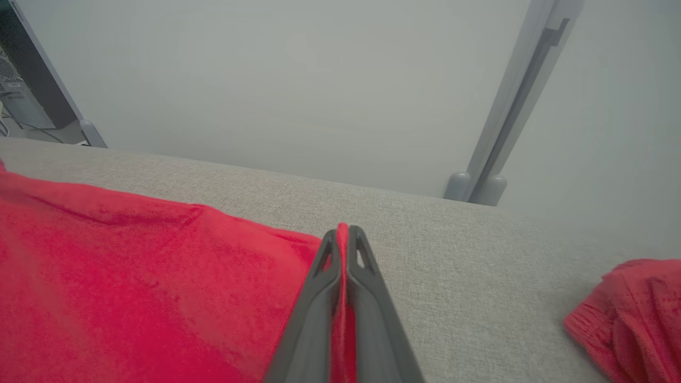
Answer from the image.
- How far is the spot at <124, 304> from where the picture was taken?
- 17.0 cm
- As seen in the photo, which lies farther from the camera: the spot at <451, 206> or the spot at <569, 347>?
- The spot at <451, 206>
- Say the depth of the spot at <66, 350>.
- 14.5 cm
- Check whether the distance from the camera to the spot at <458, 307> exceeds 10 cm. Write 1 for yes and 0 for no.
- 1
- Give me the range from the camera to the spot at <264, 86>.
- 50.8 cm
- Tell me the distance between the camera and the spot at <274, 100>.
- 52.1 cm
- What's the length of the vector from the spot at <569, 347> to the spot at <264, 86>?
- 56.2 cm
